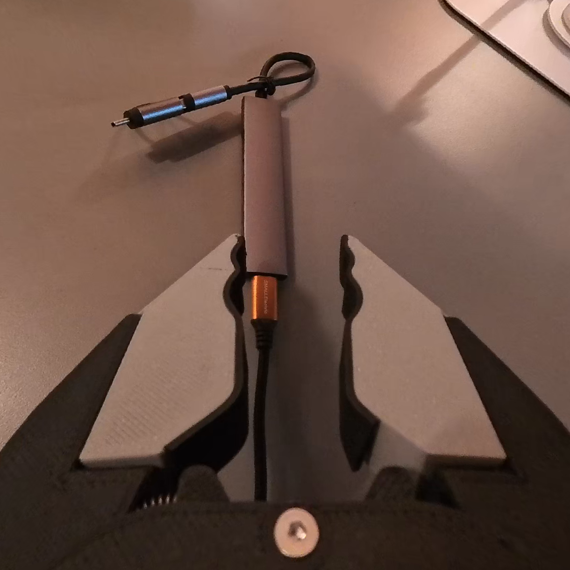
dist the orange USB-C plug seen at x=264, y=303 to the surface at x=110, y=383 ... 0.093 m
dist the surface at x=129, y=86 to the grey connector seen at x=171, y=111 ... 0.049 m
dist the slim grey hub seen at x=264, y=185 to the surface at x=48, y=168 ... 0.104 m
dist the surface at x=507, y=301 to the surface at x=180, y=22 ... 0.256 m
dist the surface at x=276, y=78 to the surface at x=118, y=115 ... 0.096 m
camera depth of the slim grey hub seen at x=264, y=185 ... 0.189 m
